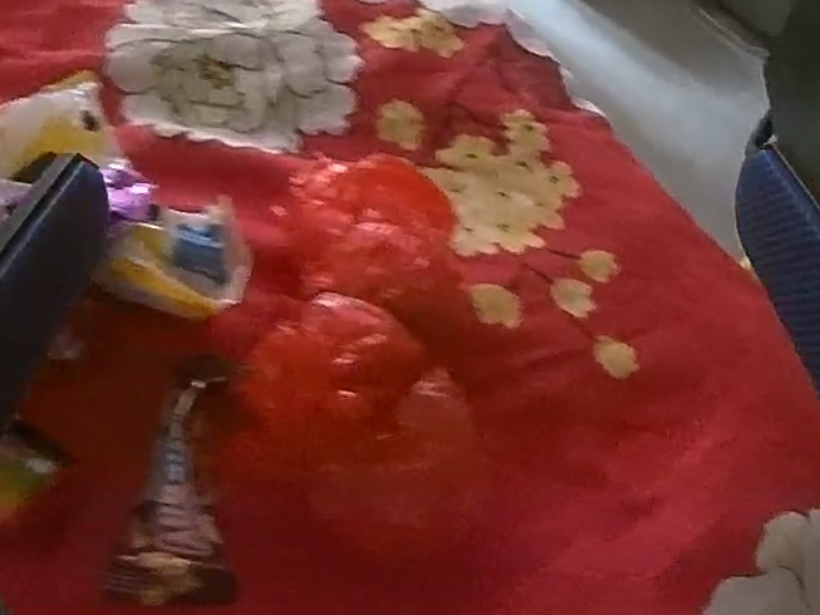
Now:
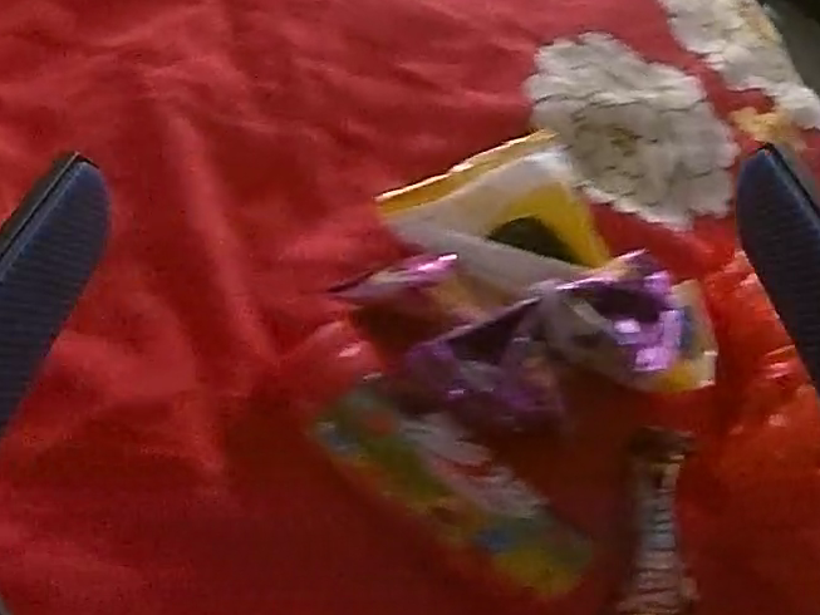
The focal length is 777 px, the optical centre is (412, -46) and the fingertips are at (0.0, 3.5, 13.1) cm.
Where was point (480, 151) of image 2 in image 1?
[14, 99]
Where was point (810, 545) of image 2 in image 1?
[347, 483]
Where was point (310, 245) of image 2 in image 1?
out of view
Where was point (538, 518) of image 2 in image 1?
[6, 439]
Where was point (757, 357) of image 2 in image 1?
[300, 268]
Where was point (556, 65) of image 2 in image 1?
[148, 13]
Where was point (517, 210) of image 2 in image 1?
[37, 148]
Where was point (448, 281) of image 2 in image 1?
out of view
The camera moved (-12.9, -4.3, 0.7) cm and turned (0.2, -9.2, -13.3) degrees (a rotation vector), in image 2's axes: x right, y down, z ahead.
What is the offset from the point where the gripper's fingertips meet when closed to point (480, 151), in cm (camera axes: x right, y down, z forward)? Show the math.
Match in image 1: (14, 99)
Lens distortion: too large to triangulate
Depth: about 27.6 cm
Right of the camera: about 2.5 cm
Down from the camera: about 7.2 cm
Offset = (right, down, depth) - fingertips = (2.5, 7.2, 27.6) - (0.0, 3.5, 13.1) = (2.5, 3.7, 14.5) cm
Between the fingers? no
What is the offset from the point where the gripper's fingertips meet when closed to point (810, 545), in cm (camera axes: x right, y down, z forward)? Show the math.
Match in image 1: (347, 483)
Lens distortion: too large to triangulate
Depth: about 14.6 cm
Right of the camera: about 11.0 cm
Down from the camera: about 16.4 cm
Offset = (right, down, depth) - fingertips = (11.0, 16.4, 14.6) - (0.0, 3.5, 13.1) = (11.0, 12.9, 1.5) cm
Between the fingers? no
